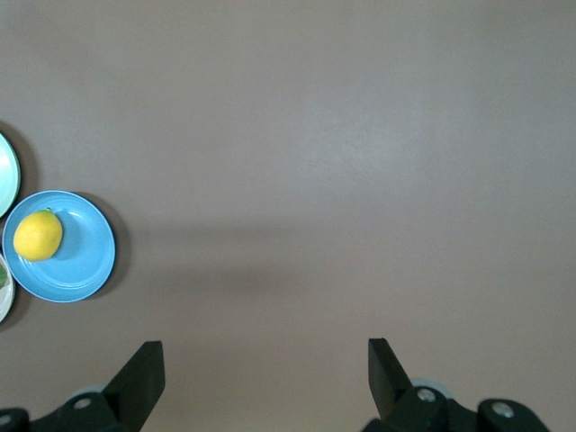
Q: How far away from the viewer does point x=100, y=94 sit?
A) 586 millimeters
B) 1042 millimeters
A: A) 586 millimeters
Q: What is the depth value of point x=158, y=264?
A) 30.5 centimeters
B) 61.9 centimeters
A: B) 61.9 centimeters
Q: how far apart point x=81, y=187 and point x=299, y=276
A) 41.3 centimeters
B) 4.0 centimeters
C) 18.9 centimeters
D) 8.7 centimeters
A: A) 41.3 centimeters
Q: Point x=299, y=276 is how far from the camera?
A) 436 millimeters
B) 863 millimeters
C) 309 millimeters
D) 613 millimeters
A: D) 613 millimeters
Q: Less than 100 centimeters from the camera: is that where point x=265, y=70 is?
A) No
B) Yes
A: B) Yes
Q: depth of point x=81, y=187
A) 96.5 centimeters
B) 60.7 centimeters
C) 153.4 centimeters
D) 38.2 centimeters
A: B) 60.7 centimeters
